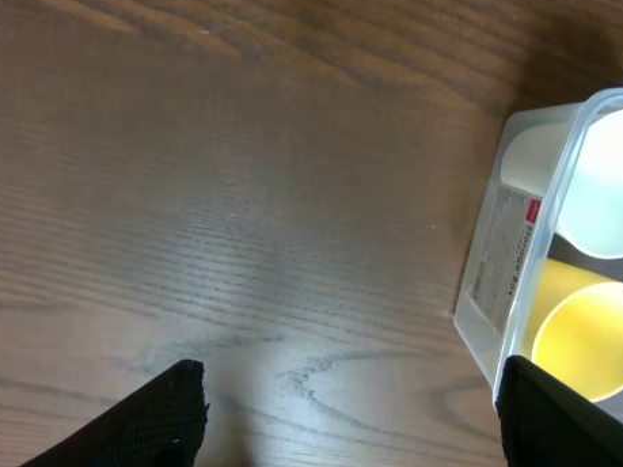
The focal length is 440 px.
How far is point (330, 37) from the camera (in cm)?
27.2
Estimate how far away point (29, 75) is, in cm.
25.6
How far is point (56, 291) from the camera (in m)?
0.289
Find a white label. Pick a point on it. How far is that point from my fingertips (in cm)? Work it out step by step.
Where the fingertips would meet: pixel (337, 381), depth ≈ 9.5 cm
White label: pixel (512, 217), depth ≈ 25.8 cm
Ahead = object depth - fingertip depth = 25.8 - 9.5 = 16.3 cm
Right of the fingertips ≈ 10.1 cm
Down from the fingertips ≈ -3.8 cm
Distance = √(ahead² + right² + down²) = √(16.3² + 10.1² + (-3.8)²) = 19.5 cm
